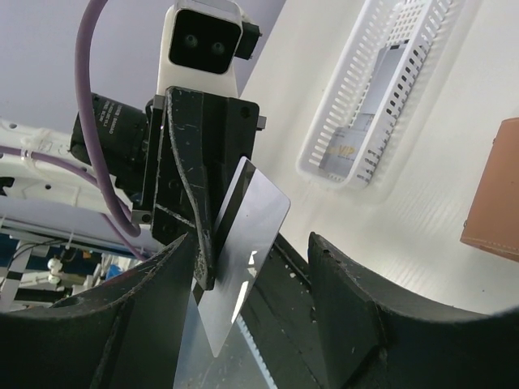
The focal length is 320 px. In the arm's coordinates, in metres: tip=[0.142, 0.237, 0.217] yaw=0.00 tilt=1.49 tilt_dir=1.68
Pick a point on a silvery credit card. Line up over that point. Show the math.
Silvery credit card: pixel (255, 207)
Spot straight below the gripper: (251, 240)
Offset right in the picture ~ 0.012 m
Offset up in the picture ~ 0.009 m
Picture right, in the arm's axes = (cos(yaw), sin(yaw)) = (cos(0.00), sin(0.00)) = (1.000, 0.000)
Picture up, in the arm's axes = (-sin(yaw), cos(yaw)) = (0.000, 1.000)
Move = offset right * picture right + offset up * picture up = 0.012 * (1.000, 0.000) + 0.009 * (0.000, 1.000) = (0.012, 0.009) m
Goal = tip + move = (0.142, 0.237) + (0.012, 0.009) = (0.154, 0.246) m
Distance to move = sqrt(0.012**2 + 0.009**2) = 0.015 m
Lined up before moving (within 0.02 m)? 0.015 < 0.02, so yes
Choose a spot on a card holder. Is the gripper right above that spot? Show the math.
Card holder: pixel (491, 230)
Spot straight below the gripper: (251, 240)
Offset right in the picture ~ 0.048 m
Offset up in the picture ~ 0.042 m
Picture right, in the arm's axes = (cos(yaw), sin(yaw)) = (cos(0.00), sin(0.00)) = (1.000, 0.000)
Picture up, in the arm's axes = (-sin(yaw), cos(yaw)) = (0.000, 1.000)
Move = offset right * picture right + offset up * picture up = 0.048 * (1.000, 0.000) + 0.042 * (0.000, 1.000) = (0.048, 0.042) m
Goal = tip + move = (0.142, 0.237) + (0.048, 0.042) = (0.190, 0.279) m
Distance to move = sqrt(0.048**2 + 0.042**2) = 0.064 m
Lined up (within 0.02 m)? 0.064 >= 0.02, so no
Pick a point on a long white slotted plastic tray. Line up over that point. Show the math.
Long white slotted plastic tray: pixel (386, 23)
Spot straight below the gripper: (251, 240)
Offset right in the picture ~ 0.032 m
Offset up in the picture ~ 0.348 m
Picture right, in the arm's axes = (cos(yaw), sin(yaw)) = (cos(0.00), sin(0.00)) = (1.000, 0.000)
Picture up, in the arm's axes = (-sin(yaw), cos(yaw)) = (0.000, 1.000)
Move = offset right * picture right + offset up * picture up = 0.032 * (1.000, 0.000) + 0.348 * (0.000, 1.000) = (0.032, 0.348) m
Goal = tip + move = (0.142, 0.237) + (0.032, 0.348) = (0.174, 0.585) m
Distance to move = sqrt(0.032**2 + 0.348**2) = 0.349 m
Lined up before moving (within 0.02 m)? 0.349 >= 0.02, so no
